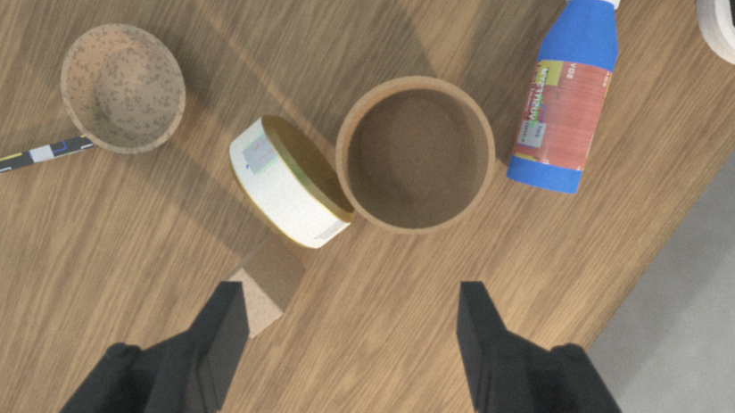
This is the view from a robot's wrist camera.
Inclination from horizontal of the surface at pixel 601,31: 23 deg
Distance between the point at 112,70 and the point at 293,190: 0.17 m
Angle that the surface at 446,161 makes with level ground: 0 deg
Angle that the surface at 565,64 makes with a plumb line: 57 deg
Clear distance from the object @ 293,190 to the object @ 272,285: 0.03 m
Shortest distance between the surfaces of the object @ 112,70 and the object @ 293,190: 0.05 m
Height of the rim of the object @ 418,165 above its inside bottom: 0.06 m
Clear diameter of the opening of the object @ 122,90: 0.08 m
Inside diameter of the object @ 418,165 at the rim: 0.08 m
